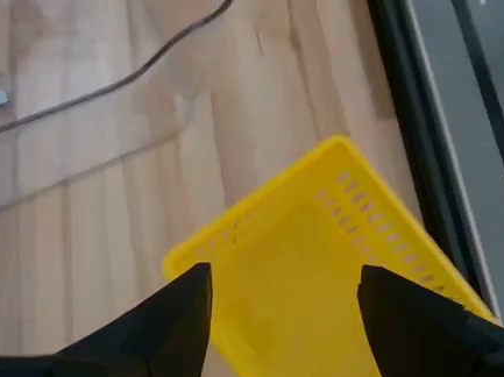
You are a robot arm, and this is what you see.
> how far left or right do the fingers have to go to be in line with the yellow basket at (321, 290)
About 1.2 inches to the right.
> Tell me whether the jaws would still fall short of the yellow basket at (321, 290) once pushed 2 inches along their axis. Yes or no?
yes
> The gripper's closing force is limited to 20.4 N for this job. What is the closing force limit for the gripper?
The gripper's closing force is limited to 20.4 N.
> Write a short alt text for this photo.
A robot gripper's dark fingers reach over an empty yellow basket on a wooden surface, with a dark cable nearby.
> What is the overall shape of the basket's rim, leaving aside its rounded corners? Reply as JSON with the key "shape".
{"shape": "rectangular"}
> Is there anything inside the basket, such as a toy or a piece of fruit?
No, it looks empty.
